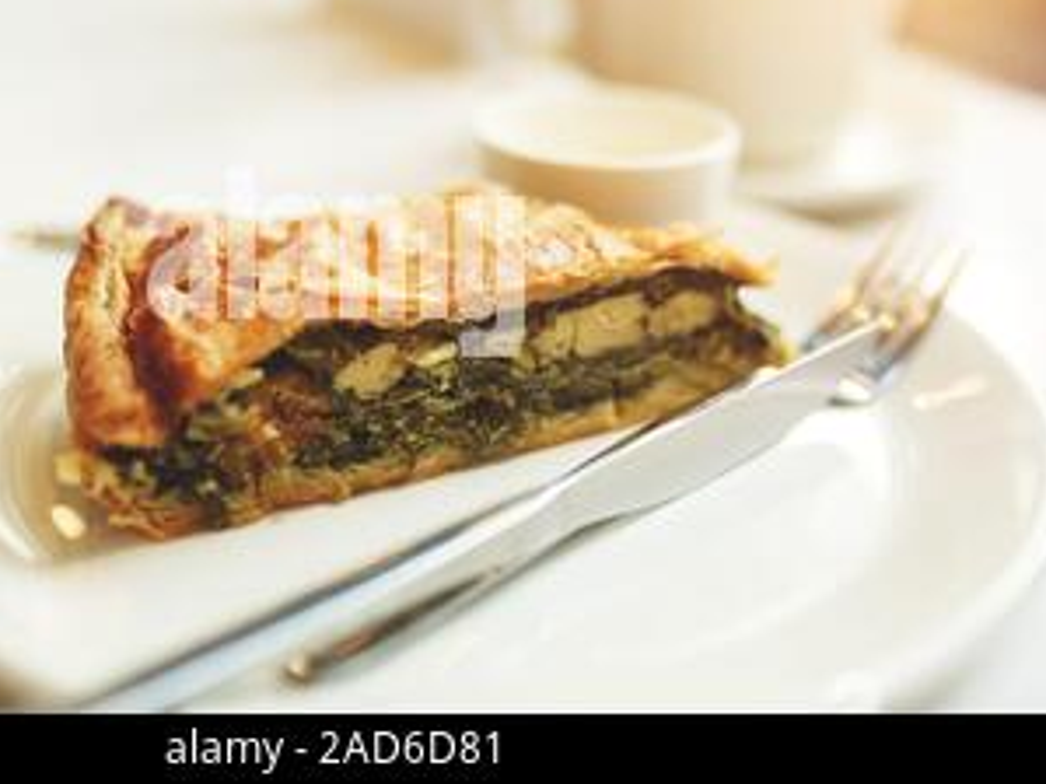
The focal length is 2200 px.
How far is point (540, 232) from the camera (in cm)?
48.6
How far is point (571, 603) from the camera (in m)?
0.41
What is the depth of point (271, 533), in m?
0.44
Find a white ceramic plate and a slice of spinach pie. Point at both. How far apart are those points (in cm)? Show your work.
White ceramic plate: pixel (564, 631), depth ~ 40.5 cm
Slice of spinach pie: pixel (379, 344), depth ~ 45.7 cm
Difference across the image ~ 6.2 cm
Depth difference = 45.7 - 40.5 = 5.2 cm
Distance = sqrt(difference across the image**2 + depth difference**2) = sqrt(6.2**2 + 5.2**2) = 8.1 cm
